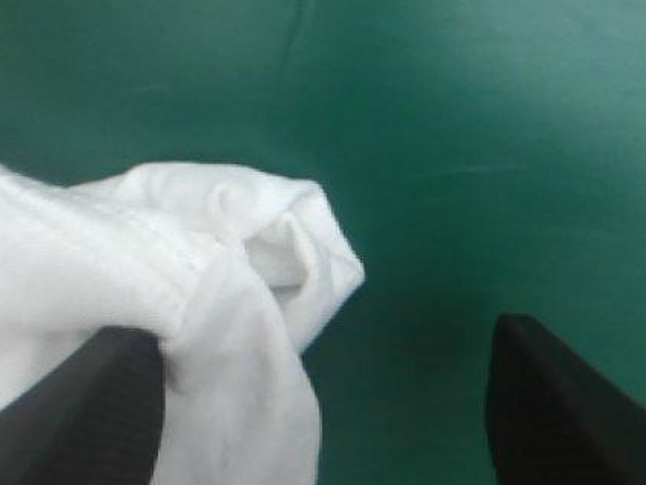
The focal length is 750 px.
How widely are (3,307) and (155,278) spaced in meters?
0.024

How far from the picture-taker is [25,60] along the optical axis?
120mm

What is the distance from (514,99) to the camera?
0.394 ft

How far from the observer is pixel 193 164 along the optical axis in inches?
4.87

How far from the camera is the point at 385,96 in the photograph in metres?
0.121

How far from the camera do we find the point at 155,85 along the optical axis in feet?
0.398

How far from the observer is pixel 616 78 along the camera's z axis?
0.118 metres

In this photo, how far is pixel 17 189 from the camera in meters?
0.117

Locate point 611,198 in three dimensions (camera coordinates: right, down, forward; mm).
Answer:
(48, -7, 126)

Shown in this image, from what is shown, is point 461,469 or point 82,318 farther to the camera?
point 461,469

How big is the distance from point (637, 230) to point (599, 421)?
1.95 inches

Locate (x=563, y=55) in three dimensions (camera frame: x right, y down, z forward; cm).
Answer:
(3.8, -3.0, 11.7)

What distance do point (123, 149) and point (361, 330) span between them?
0.052 meters

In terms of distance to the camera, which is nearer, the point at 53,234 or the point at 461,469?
the point at 53,234

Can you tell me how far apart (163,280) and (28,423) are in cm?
3.4

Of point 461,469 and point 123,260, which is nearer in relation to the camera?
point 123,260

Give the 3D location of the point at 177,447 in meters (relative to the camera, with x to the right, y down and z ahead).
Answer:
(-0.024, 0.034, 0.129)

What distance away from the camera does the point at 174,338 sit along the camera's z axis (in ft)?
0.386

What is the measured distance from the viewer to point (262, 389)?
0.125 m

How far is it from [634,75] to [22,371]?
4.24 inches

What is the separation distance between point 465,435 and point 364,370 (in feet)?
0.076
